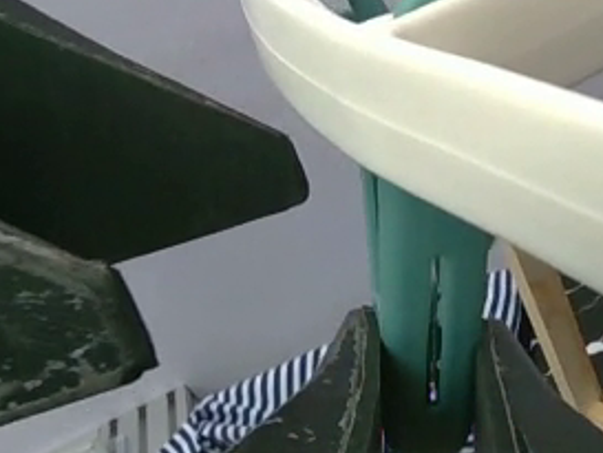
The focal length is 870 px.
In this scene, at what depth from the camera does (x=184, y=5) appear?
0.640 meters

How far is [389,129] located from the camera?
95mm

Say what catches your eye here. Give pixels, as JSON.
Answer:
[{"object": "teal clip", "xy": [434, 226]}]

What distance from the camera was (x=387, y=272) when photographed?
12.1 cm

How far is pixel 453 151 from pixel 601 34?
30mm

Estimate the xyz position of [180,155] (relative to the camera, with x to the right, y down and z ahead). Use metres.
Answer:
(-0.021, -0.013, 0.160)

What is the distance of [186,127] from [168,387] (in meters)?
0.710

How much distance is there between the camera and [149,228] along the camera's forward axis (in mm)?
166

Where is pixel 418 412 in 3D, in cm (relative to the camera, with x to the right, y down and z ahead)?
(1.7, 2.8, 12.8)

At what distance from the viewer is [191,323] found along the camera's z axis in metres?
0.803

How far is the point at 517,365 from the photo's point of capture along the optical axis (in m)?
0.113

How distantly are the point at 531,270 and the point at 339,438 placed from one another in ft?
1.357

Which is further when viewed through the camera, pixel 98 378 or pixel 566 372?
pixel 566 372

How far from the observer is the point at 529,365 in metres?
0.114

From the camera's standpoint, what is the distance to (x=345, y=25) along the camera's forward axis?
0.100 m

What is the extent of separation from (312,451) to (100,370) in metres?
0.025

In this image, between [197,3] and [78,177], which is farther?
[197,3]

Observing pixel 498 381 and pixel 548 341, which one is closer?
pixel 498 381
